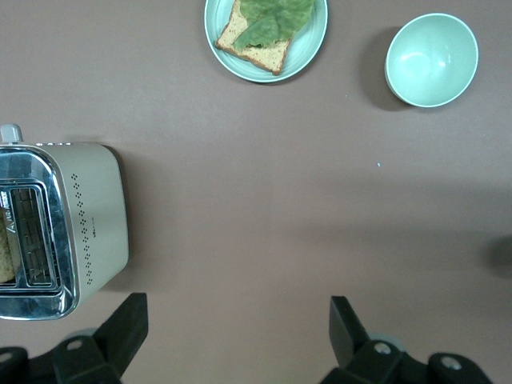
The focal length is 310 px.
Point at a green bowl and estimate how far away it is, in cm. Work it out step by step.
Position in the image: (433, 54)
Edge pixels: (393, 40), (471, 79)
Span in the image = √((471 - 393)² + (79 - 40)²) = 87 px
True span ≈ 13.3 cm
Distance from the camera = focal length × true span / span in the image = 310 × 13.3 / 87 = 47.4 cm
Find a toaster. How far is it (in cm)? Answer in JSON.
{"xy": [65, 231], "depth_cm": 41.8}
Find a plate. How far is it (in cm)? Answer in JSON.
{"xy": [306, 43], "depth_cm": 51.1}
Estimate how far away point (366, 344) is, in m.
0.112
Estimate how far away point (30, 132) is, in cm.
57.7
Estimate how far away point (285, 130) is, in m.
0.550
